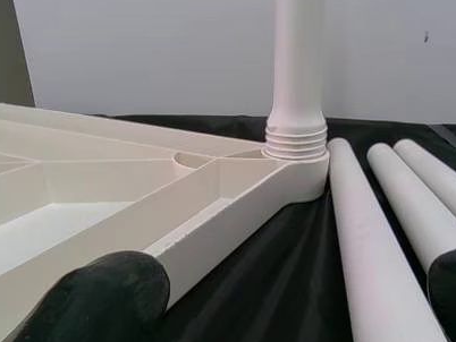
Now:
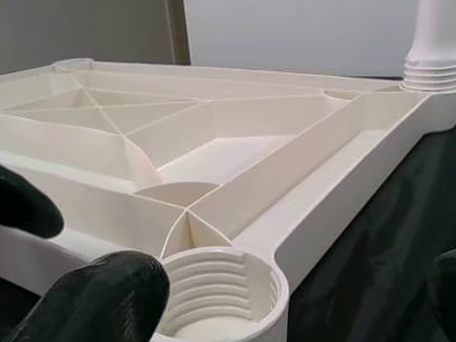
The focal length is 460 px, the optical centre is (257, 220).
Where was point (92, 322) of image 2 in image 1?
on the gripper
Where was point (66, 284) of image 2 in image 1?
on the gripper
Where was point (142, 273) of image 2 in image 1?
on the gripper
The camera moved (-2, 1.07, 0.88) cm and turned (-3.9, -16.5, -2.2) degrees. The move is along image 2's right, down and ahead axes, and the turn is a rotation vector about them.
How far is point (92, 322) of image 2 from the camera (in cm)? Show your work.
Same point in image 1: it moves with the camera, so can't triangulate
Depth by eye ≈ 6.8 cm
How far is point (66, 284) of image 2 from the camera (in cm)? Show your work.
Same point in image 1: it moves with the camera, so can't triangulate
Depth by eye ≈ 7.3 cm
